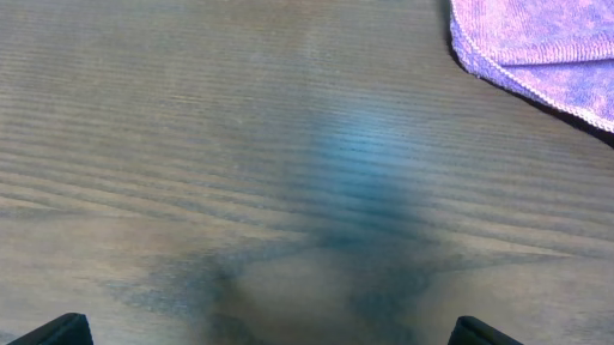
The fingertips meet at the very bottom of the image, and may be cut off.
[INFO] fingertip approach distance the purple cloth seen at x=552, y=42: 187 mm
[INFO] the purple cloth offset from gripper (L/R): Right by 178 mm
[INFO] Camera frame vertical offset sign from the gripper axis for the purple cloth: Up
